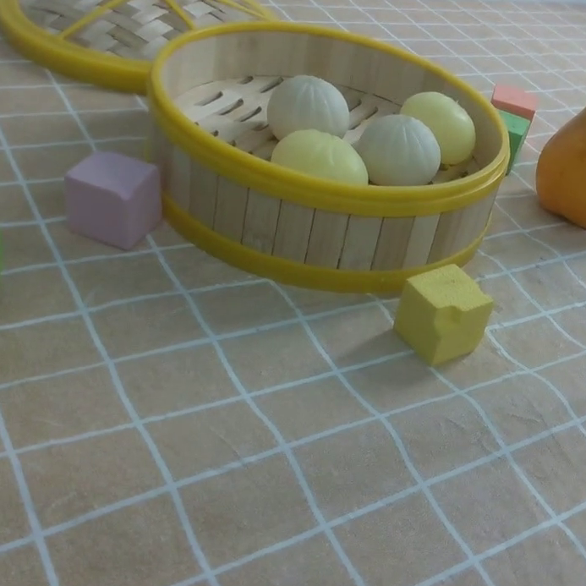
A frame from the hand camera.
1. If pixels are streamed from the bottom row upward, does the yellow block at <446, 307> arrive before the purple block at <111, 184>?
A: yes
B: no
A
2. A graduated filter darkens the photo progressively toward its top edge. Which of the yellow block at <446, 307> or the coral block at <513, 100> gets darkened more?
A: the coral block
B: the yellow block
A
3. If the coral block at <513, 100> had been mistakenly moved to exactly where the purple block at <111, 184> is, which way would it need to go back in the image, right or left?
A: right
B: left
A
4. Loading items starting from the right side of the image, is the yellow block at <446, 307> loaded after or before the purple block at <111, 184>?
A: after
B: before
B
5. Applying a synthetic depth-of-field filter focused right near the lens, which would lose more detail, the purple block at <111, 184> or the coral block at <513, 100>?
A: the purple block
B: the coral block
B
